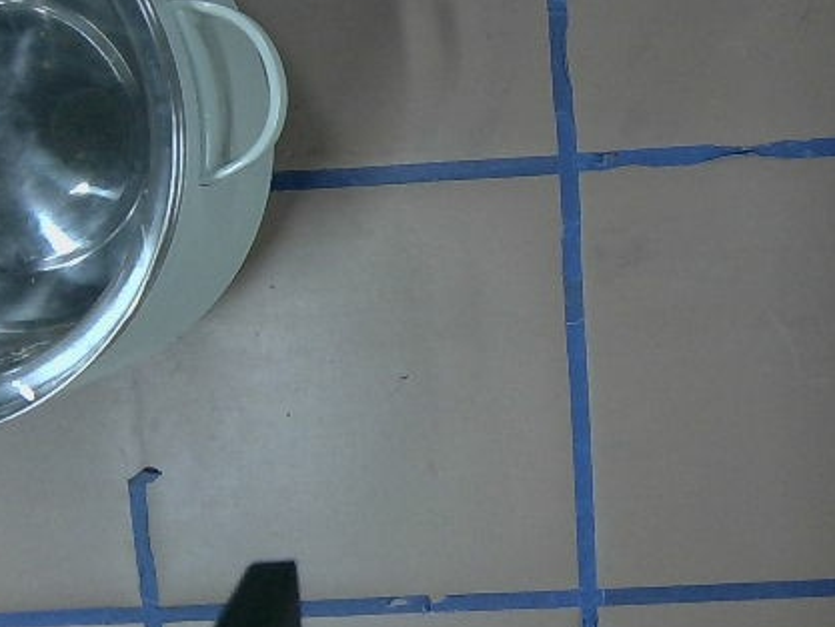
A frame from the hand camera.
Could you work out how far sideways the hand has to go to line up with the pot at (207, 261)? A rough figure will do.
14 centimetres left.
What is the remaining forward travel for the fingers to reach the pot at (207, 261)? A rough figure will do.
Roughly 25 centimetres.
